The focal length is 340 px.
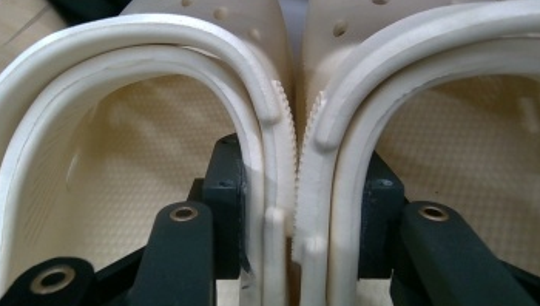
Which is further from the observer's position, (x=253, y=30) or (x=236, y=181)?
(x=253, y=30)

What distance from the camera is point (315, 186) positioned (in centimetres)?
8.2

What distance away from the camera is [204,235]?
7.0 cm

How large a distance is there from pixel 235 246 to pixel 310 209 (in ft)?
0.069

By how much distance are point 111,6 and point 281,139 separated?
257 mm

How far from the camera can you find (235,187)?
3.19 inches

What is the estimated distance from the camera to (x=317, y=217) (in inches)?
3.28

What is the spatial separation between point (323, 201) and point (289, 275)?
0.025m

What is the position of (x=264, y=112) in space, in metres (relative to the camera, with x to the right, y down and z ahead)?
(-0.001, -0.010, 0.086)

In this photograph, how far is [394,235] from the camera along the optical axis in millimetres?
85

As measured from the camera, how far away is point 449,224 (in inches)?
2.95

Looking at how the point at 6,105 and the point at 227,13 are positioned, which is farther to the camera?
the point at 227,13

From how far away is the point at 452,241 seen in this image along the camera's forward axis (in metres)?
0.070

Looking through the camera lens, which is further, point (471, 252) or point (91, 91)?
point (91, 91)

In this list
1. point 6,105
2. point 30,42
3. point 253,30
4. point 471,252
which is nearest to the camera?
point 471,252

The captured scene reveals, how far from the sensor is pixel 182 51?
0.084 metres

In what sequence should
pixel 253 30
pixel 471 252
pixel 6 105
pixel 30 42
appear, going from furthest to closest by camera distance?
pixel 30 42
pixel 253 30
pixel 6 105
pixel 471 252

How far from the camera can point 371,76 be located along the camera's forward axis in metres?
0.074

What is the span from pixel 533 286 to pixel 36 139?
131 mm

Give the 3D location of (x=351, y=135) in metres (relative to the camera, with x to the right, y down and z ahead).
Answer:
(0.019, -0.004, 0.081)

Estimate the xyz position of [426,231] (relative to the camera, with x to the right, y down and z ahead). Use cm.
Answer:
(3.3, 1.7, 7.3)

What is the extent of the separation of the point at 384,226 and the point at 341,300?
0.022 m

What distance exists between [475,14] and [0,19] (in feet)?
1.368
